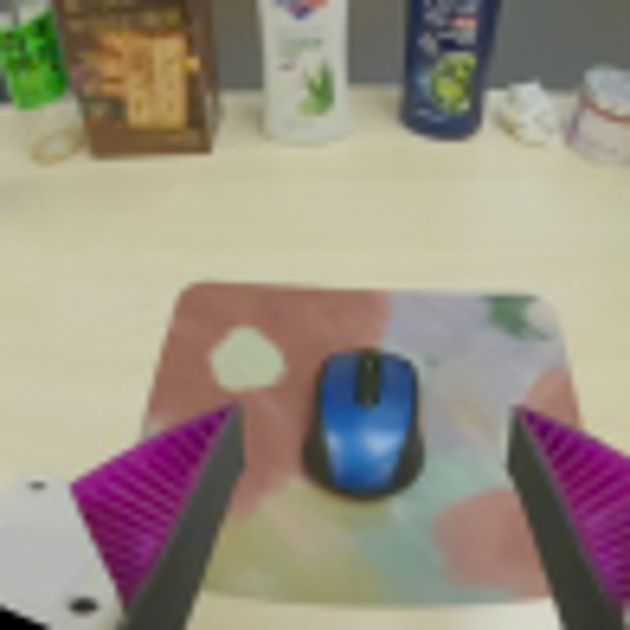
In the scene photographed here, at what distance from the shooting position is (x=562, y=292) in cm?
37.2

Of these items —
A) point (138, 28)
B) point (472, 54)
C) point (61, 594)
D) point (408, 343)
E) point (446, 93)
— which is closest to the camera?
point (61, 594)

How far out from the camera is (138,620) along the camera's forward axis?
0.08m

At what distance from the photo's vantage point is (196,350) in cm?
35.4

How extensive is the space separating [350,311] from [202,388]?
4.24 inches

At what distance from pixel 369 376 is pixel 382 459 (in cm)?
4.7

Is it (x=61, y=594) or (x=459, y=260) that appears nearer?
(x=61, y=594)

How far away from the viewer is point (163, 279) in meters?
0.40

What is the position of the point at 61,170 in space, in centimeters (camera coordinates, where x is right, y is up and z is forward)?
(-24.3, 12.5, 48.2)

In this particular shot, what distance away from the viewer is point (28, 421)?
0.33m

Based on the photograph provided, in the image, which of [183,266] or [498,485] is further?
[183,266]

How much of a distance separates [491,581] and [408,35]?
412 mm

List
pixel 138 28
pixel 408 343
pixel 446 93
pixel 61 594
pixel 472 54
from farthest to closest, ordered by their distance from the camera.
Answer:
pixel 446 93
pixel 472 54
pixel 138 28
pixel 408 343
pixel 61 594

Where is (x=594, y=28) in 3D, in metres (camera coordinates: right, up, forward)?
(0.344, 0.342, 0.566)

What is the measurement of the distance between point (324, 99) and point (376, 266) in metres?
0.16

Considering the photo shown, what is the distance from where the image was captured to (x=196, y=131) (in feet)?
1.53

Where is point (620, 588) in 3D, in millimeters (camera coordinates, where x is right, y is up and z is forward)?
(50, -51, 79)

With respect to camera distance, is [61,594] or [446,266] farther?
[446,266]

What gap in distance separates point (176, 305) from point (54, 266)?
117mm

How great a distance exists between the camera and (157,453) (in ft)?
0.46

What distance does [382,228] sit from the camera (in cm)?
41.9

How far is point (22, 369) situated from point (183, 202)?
0.19 metres

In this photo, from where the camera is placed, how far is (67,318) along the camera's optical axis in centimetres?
37.5
